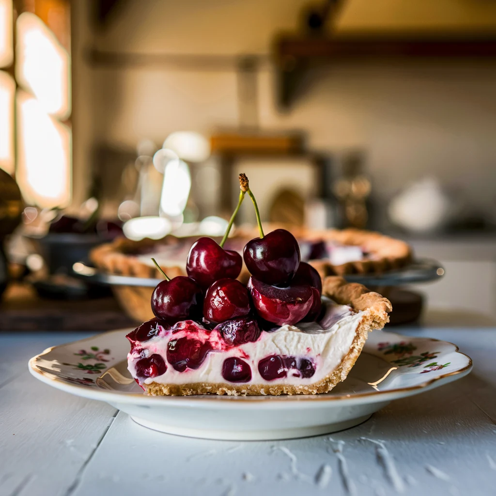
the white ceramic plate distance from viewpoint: 36 centimeters.
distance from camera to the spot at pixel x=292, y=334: 41 centimeters.
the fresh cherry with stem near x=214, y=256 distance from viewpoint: 42 centimeters.
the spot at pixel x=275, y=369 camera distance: 41 centimeters.
